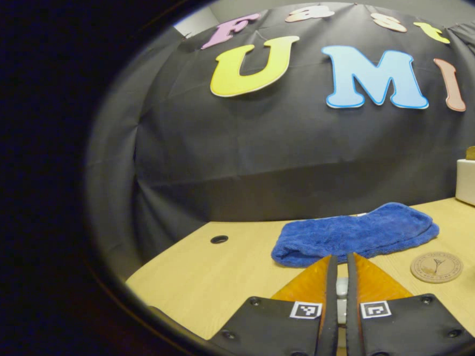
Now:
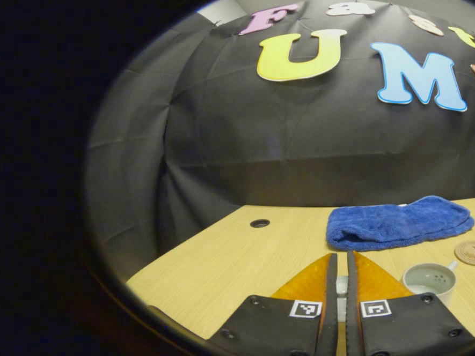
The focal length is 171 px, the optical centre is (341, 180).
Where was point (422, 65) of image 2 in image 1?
[376, 65]
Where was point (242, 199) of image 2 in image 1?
[207, 216]
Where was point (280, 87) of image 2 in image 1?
[231, 102]
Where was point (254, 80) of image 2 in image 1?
[207, 97]
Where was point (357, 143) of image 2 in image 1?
[307, 153]
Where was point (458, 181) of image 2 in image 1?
[424, 183]
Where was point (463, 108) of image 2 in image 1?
[425, 105]
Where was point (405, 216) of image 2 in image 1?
[357, 228]
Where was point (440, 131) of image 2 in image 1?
[399, 132]
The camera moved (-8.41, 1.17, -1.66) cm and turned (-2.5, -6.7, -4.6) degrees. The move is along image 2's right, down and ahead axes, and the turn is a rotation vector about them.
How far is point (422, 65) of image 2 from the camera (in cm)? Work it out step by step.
Match in image 1: (376, 65)
Lens distortion: too large to triangulate
Estimated depth ≈ 45.7 cm
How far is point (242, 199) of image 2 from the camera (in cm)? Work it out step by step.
Match in image 1: (207, 216)
Lens distortion: too large to triangulate
Estimated depth ≈ 56.7 cm
